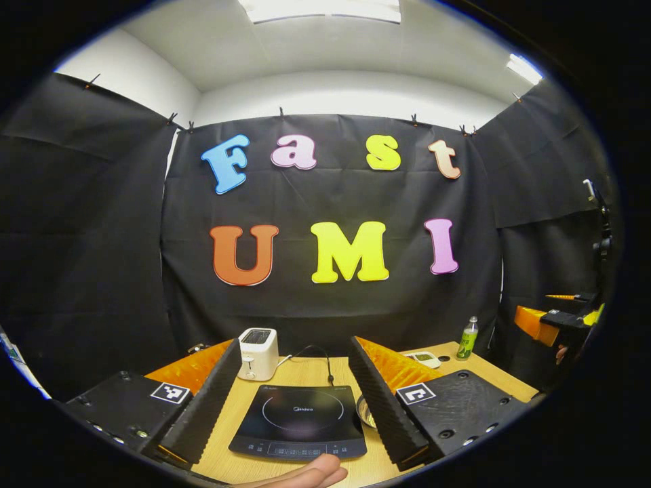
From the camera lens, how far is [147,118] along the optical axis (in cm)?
67.7

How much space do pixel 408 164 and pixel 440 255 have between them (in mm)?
539

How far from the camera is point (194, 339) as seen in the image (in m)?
0.752

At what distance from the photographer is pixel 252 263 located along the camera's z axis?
0.855m

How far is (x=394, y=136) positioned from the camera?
1.033 meters

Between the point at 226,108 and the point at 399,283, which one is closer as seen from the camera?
the point at 399,283

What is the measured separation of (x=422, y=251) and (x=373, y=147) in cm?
64.1

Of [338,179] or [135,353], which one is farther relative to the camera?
[338,179]

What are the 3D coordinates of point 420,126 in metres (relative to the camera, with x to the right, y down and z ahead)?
(0.603, -0.806, 1.048)

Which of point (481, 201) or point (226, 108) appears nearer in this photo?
point (481, 201)

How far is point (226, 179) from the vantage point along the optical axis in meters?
0.904

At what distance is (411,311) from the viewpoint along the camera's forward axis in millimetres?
869

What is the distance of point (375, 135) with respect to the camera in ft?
3.382

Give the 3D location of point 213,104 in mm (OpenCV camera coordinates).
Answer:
(-952, -1443, 1363)

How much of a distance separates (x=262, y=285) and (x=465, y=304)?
943 mm

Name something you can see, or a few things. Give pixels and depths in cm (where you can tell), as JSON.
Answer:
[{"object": "induction cooktop", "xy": [300, 420]}, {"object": "green bottle", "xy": [467, 339], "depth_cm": 56.7}]

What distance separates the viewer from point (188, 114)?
4.366ft

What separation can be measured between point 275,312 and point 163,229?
693 mm
